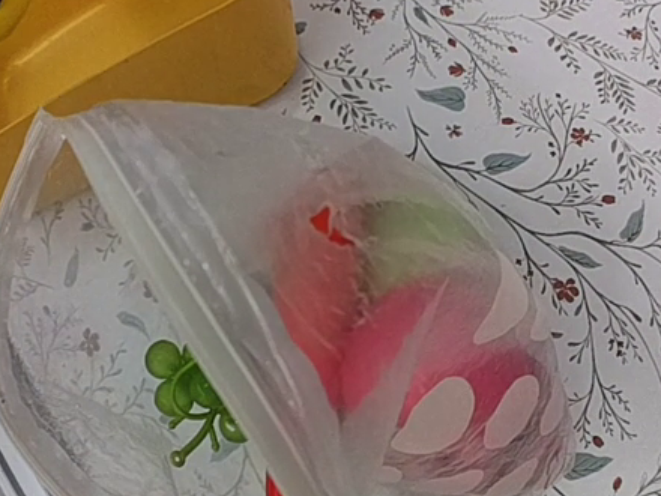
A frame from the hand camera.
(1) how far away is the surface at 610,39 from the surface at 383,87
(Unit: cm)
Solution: 18.1
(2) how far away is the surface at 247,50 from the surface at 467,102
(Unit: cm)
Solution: 15.0
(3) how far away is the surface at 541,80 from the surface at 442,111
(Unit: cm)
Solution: 7.7
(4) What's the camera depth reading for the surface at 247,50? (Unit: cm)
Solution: 28.1
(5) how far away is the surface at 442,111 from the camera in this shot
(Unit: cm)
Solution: 32.9
